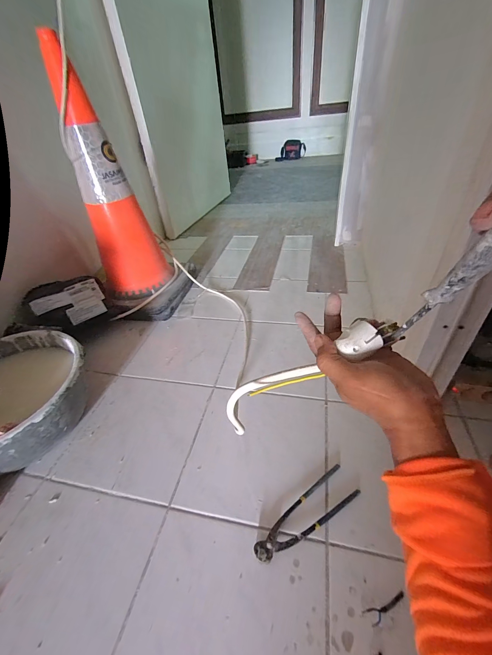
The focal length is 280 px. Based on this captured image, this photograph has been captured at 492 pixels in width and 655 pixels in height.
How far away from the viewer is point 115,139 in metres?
1.417

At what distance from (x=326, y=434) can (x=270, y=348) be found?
31.6 centimetres

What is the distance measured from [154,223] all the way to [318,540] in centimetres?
168.1

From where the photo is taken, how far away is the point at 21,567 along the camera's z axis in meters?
0.496

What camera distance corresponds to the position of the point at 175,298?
3.602 feet

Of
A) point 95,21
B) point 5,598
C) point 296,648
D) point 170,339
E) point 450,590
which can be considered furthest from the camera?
point 95,21

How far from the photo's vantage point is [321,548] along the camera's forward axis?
0.479 metres

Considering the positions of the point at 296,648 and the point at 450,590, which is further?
the point at 296,648

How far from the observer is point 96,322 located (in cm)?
98.8

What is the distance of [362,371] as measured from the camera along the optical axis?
0.246m

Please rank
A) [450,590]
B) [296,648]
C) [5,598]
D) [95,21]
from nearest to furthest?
[450,590] → [296,648] → [5,598] → [95,21]

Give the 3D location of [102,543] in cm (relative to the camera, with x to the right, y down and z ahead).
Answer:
(-26.4, 40.1, 51.4)

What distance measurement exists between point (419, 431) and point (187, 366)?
0.703 metres

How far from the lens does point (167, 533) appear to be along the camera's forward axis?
52.0cm

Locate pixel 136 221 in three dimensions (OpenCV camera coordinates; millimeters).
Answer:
(-386, -376, 981)

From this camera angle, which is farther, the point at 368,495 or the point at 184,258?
the point at 184,258

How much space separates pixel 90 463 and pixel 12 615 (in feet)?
0.796

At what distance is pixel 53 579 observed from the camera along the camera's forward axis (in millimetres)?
479

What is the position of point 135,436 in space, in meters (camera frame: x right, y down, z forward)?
(-0.268, 0.264, 0.674)

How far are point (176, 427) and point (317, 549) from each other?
0.383 m

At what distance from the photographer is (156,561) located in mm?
488

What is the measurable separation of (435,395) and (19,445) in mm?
726

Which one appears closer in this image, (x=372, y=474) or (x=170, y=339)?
(x=372, y=474)
